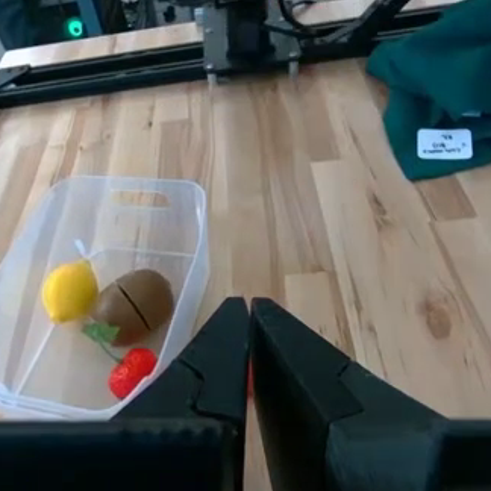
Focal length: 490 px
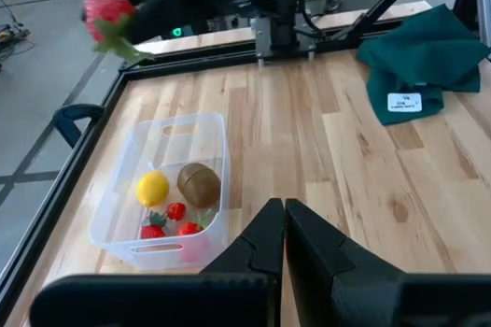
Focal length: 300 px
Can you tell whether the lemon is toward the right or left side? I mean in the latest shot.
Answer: Left
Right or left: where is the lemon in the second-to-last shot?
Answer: Left
